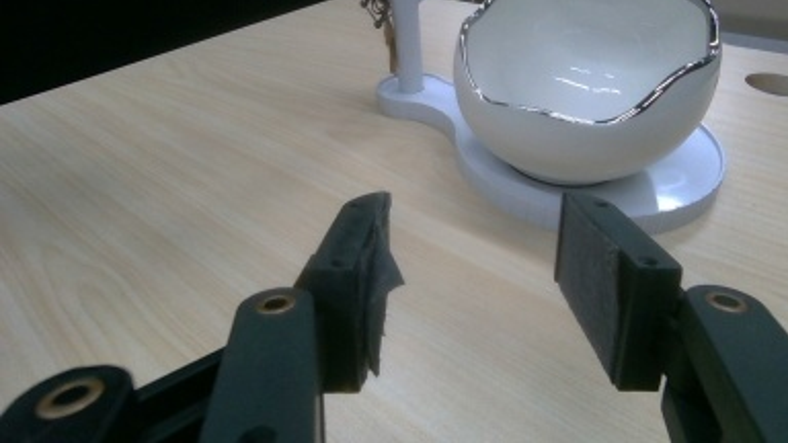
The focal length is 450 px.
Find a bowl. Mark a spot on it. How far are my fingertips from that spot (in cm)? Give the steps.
Where the fingertips would meet: at (469, 222), depth ~ 11.2 cm
Bowl: at (587, 58), depth ~ 27.3 cm
Ahead = object depth - fingertip depth = 27.3 - 11.2 = 16.1 cm
Right of the fingertips ~ 8.5 cm
Down from the fingertips ~ -9.1 cm
Distance = sqrt(ahead**2 + right**2 + down**2) = sqrt(16.1**2 + 8.5**2 + (-9.1)**2) = 20.4 cm
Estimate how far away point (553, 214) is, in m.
0.24
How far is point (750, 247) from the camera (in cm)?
22.5
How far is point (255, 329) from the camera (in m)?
0.06
